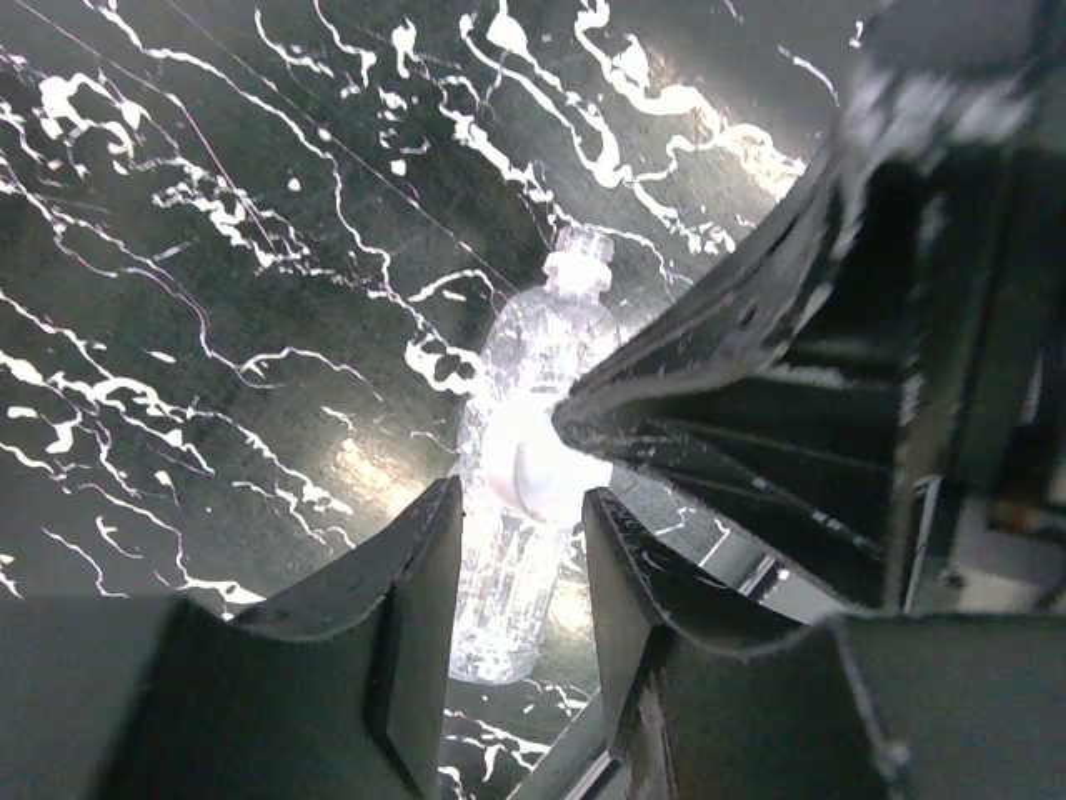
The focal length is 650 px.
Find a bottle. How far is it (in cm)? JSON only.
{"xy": [527, 482], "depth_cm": 15.4}
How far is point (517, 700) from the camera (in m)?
0.366
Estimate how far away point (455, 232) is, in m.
0.315
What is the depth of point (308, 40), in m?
0.291
